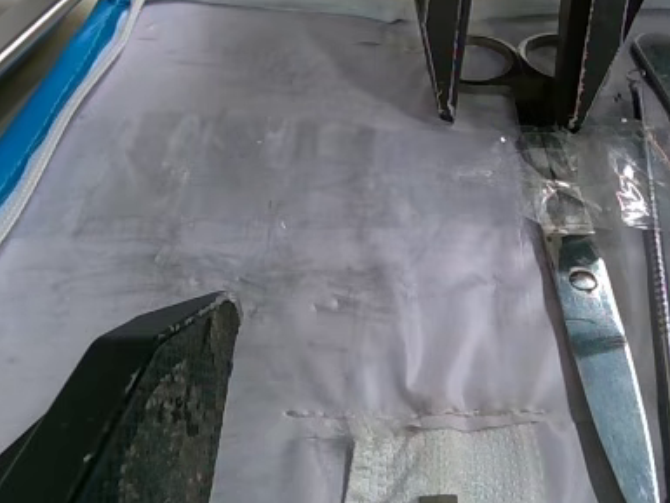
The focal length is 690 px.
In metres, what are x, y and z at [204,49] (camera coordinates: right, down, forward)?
(-0.031, -0.048, 0.169)

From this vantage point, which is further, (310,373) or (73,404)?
(310,373)

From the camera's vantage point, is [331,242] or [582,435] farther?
[331,242]

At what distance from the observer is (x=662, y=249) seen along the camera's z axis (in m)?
0.111

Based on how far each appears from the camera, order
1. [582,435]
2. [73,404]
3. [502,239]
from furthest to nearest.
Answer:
[502,239] → [582,435] → [73,404]

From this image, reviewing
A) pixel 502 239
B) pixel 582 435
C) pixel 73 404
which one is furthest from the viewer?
pixel 502 239

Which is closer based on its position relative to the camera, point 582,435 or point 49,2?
point 582,435

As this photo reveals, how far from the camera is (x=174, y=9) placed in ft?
0.615

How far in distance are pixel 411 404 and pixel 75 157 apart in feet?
0.269

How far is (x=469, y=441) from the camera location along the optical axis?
0.091 m

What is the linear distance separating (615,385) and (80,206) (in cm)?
9.4

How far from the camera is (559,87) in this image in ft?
0.447

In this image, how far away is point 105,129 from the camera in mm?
143

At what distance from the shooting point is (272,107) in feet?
0.485

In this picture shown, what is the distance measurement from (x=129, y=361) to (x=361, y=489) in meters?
0.034

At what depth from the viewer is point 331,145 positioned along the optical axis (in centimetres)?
13.7

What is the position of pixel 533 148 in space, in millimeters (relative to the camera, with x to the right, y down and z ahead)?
(39, -20, 132)

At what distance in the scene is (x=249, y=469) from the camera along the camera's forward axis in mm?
92

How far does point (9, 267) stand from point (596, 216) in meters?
0.098

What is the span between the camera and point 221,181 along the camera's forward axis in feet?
0.429

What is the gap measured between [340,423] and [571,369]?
0.111 ft

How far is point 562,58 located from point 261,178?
0.065 m

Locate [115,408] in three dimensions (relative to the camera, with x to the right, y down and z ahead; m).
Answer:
(-0.020, 0.014, 0.066)
